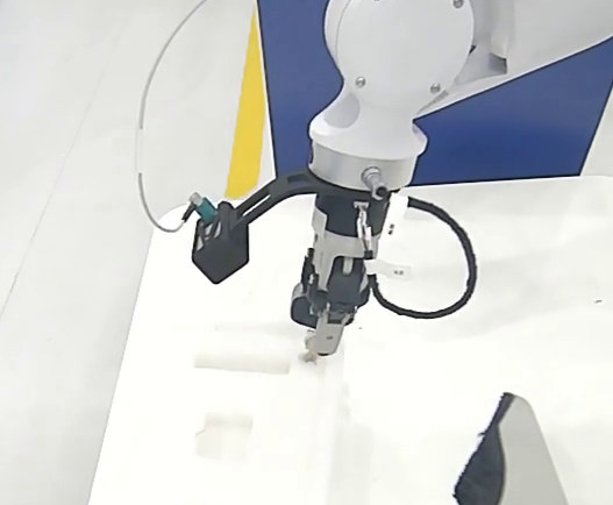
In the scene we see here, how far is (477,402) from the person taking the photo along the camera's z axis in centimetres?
53.2

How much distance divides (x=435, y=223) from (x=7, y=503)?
103.3cm

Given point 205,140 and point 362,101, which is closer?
point 362,101

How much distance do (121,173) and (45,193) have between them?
0.884 feet

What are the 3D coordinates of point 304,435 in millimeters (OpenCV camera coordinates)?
(0, 157, 474)

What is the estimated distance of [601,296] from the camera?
0.62m

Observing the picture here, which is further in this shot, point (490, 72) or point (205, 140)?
point (205, 140)

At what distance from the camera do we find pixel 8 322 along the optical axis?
1449 millimetres

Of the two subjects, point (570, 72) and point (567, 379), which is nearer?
point (567, 379)

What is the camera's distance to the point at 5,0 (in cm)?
327.0

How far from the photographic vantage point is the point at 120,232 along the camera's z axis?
169.9cm

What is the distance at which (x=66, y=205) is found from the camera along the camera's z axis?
1.81 metres

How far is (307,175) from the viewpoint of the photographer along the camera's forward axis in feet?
1.40

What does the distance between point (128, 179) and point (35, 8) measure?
6.090ft

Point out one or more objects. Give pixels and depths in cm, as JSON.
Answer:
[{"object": "foam tray", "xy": [219, 489], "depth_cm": 44.1}]

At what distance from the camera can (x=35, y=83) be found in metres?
2.47

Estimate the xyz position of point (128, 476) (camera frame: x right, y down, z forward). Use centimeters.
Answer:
(-15.3, 19.2, 44.7)

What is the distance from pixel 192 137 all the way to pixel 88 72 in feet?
2.60
